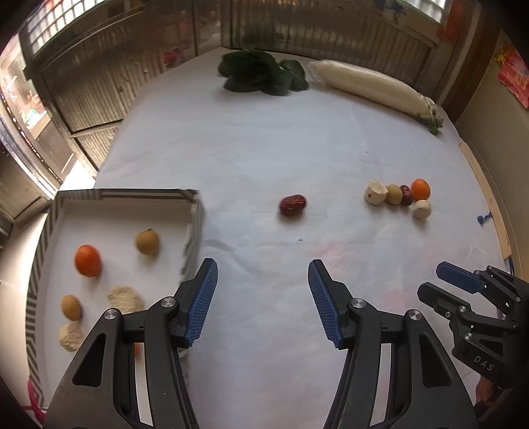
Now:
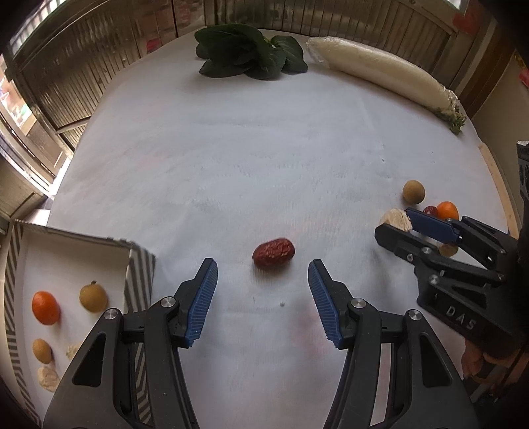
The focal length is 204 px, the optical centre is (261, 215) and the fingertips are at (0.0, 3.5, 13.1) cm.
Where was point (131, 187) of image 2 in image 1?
[179, 167]
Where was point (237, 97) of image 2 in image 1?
[256, 108]
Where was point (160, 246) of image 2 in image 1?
[208, 204]
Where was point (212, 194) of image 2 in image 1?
[247, 170]
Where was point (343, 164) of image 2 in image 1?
[337, 154]
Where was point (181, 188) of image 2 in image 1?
[223, 166]
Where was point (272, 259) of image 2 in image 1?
[293, 205]
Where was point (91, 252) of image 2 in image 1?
[145, 210]
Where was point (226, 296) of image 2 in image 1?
[259, 234]
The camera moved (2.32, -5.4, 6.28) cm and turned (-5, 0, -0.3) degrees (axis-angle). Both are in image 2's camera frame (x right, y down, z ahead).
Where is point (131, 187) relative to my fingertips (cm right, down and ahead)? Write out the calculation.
Same point in image 1: (179, 167)
Lens distortion: too large to triangulate
Depth by eye ≈ 16.2 cm
Right of the camera ≈ -12.3 cm
Down from the camera ≈ -2.6 cm
Offset = (right, down, depth) - fingertips = (-12.3, -2.6, 16.2) - (0.0, 3.5, 13.1) = (-12.3, -6.1, 3.1) cm
Between the fingers? no
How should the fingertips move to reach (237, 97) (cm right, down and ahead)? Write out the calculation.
Same point in image 1: (256, 108)
Lens distortion: too large to triangulate
Depth by eye ≈ 21.3 cm
Right of the camera ≈ -2.9 cm
Down from the camera ≈ -14.0 cm
Offset = (right, down, depth) - fingertips = (-2.9, -14.0, 21.3) - (0.0, 3.5, 13.1) = (-2.9, -17.5, 8.2) cm
Between the fingers? no
